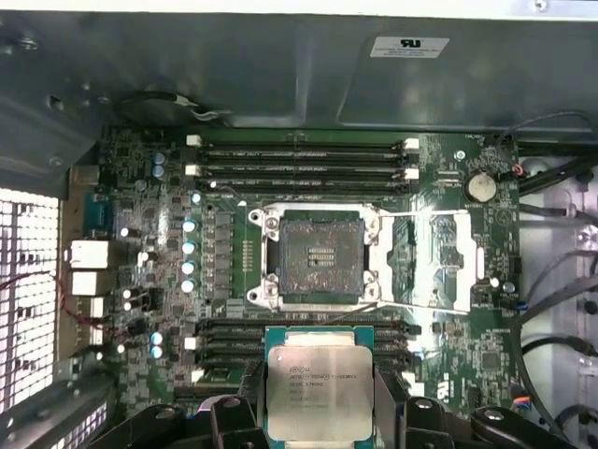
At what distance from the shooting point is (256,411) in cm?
11.6

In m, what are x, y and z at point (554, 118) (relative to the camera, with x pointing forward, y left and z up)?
(0.243, -0.171, 0.074)

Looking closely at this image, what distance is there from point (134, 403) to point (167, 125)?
0.650ft

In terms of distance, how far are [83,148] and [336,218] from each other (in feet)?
0.54

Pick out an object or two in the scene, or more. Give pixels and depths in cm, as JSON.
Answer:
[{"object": "cpu", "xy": [318, 383], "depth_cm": 15.1}, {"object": "load plate", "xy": [426, 257], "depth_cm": 26.5}, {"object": "bare socket", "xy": [320, 255], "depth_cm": 26.0}]

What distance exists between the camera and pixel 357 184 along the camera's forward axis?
0.867 feet

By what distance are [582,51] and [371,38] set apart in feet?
0.31

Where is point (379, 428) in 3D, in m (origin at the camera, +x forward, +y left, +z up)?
(0.139, -0.031, -0.075)

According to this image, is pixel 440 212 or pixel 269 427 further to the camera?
pixel 440 212

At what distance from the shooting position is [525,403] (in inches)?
9.58

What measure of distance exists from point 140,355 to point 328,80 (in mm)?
220

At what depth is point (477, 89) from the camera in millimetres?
199

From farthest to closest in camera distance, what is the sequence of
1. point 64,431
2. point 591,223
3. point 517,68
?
point 591,223 > point 64,431 > point 517,68

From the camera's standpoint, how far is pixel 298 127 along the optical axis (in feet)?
0.88

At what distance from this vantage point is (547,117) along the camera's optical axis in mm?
229

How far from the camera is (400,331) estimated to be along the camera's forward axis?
10.12 inches

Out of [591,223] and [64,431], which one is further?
[591,223]

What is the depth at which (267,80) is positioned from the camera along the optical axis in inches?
7.69
